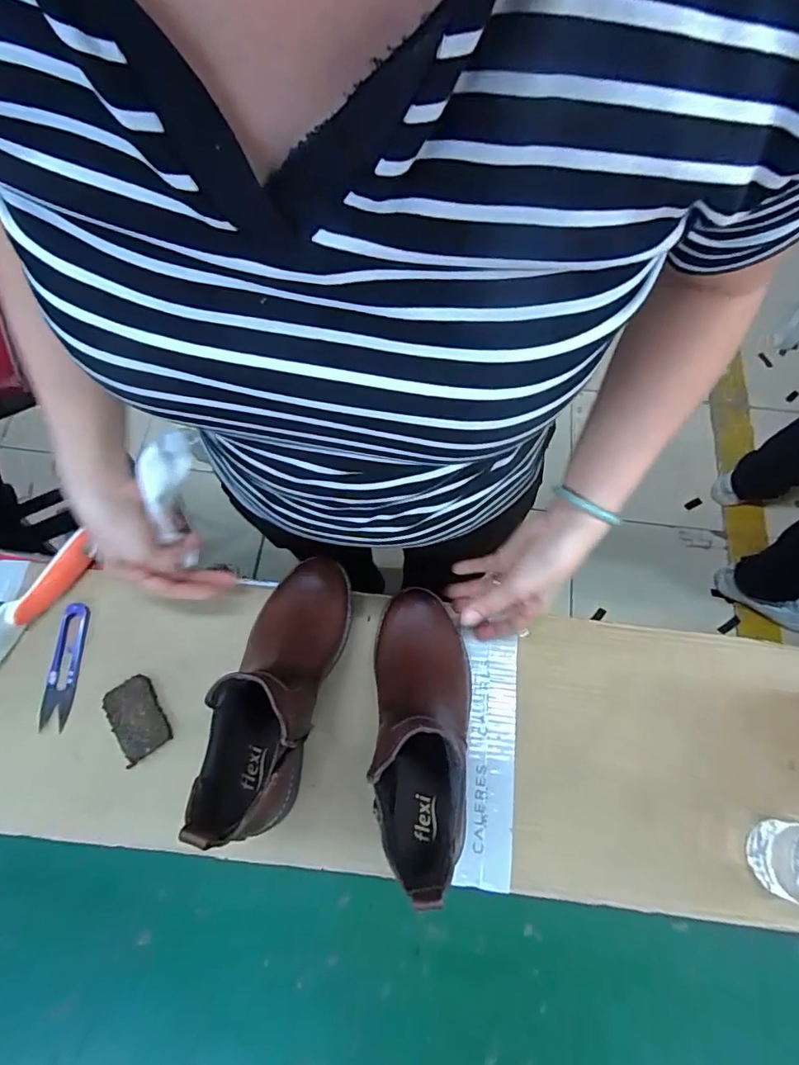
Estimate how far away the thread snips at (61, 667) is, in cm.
50.9
